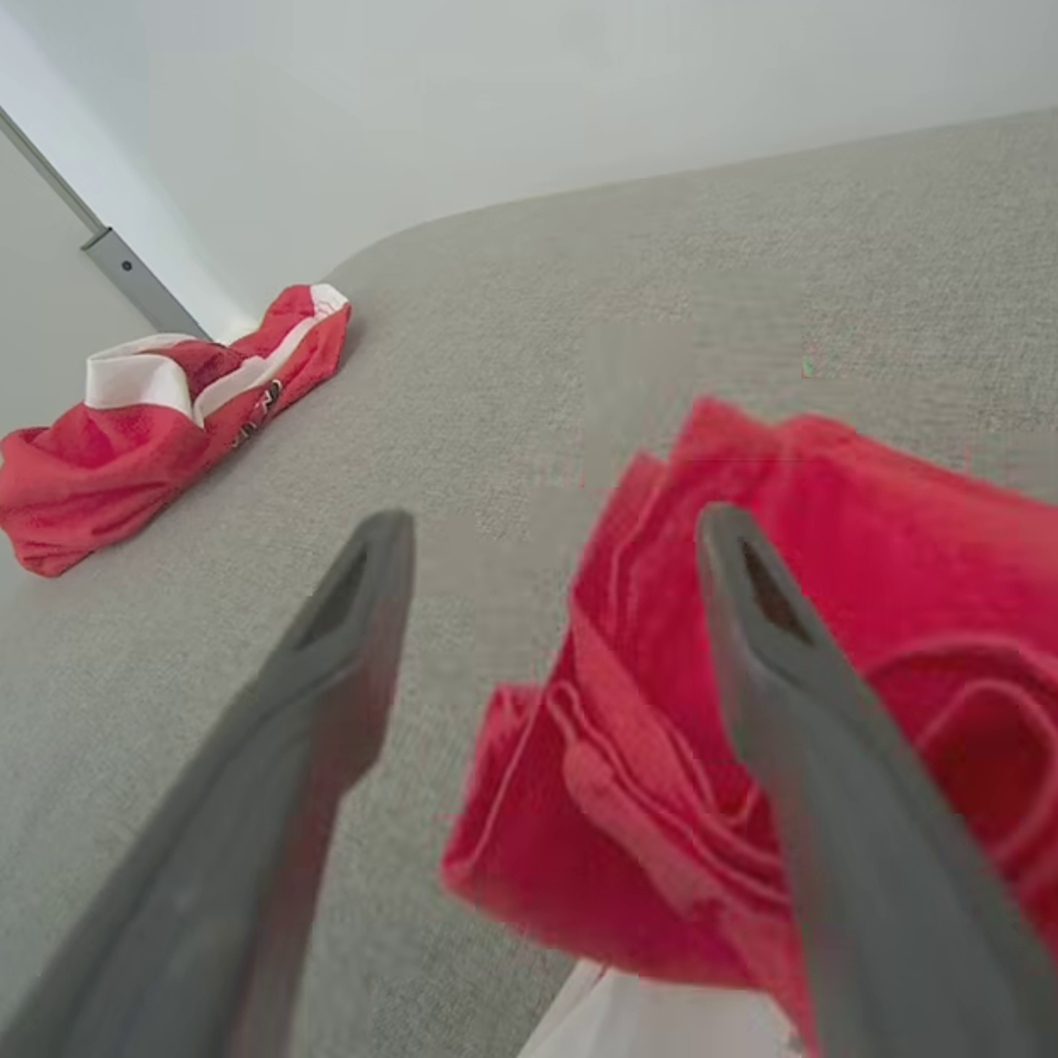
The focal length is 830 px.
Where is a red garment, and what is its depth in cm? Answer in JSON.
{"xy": [187, 393], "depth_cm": 37.0}
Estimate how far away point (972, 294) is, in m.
0.230
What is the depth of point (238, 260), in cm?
100.7
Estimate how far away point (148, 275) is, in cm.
99.2
